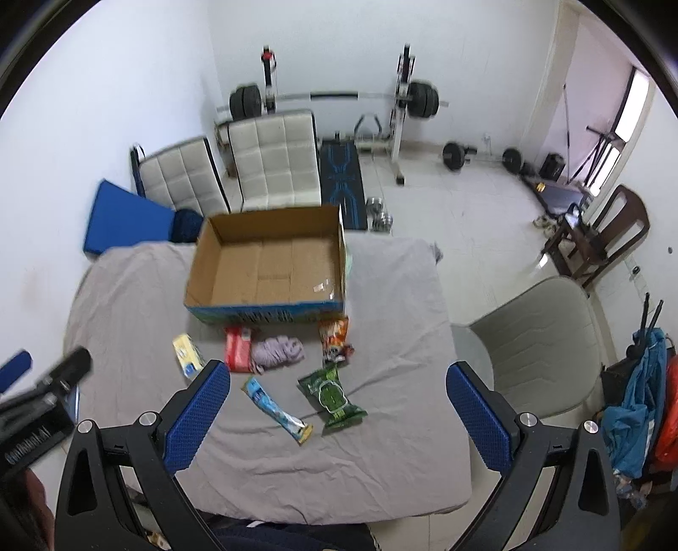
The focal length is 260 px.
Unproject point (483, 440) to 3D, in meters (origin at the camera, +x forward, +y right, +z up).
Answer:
(0.077, 0.056, -0.061)

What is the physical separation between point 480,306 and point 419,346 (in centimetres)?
106.5

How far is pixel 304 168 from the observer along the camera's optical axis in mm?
1125

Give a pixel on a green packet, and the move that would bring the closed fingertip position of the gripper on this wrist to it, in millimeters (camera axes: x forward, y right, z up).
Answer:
[333,394], offset (336, -10, -170)

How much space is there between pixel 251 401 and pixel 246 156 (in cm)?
101.0

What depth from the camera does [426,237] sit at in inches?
64.12

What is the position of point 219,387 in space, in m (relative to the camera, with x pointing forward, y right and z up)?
(0.108, -0.056, -0.048)

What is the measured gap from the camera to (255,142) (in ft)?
3.24

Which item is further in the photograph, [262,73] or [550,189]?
[550,189]

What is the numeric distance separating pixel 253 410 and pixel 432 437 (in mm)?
365

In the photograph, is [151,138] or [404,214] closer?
[151,138]

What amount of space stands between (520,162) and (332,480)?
2.89 m

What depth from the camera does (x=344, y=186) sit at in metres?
1.64

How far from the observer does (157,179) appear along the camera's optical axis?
35.71 inches

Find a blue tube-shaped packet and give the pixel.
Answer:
[278,411]

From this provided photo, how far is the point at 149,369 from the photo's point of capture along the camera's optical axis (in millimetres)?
485

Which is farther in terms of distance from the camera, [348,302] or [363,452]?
[348,302]

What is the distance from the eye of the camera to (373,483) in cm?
38.8

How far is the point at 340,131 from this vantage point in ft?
6.37
